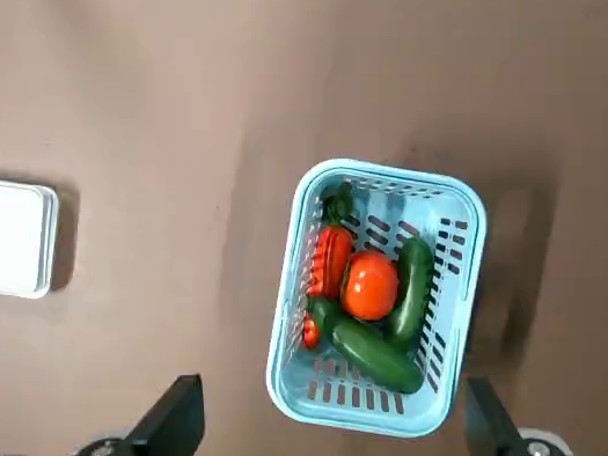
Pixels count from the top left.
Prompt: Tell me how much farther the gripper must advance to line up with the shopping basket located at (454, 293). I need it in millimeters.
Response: About 331 mm.

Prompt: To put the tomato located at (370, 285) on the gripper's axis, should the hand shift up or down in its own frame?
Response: Down.

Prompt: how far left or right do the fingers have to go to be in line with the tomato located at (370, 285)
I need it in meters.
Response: Right 0.017 m.

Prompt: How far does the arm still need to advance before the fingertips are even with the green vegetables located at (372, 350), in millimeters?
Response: About 363 mm.

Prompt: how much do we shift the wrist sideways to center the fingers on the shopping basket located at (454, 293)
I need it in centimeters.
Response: Right 10.9 cm.

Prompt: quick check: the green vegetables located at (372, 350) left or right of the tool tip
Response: Right.

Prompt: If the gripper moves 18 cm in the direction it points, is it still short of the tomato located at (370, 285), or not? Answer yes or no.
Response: Yes.

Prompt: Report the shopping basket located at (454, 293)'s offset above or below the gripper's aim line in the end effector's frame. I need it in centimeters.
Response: Down 6.0 cm.

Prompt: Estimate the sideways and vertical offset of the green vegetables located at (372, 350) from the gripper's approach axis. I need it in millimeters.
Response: Right 20 mm, down 138 mm.

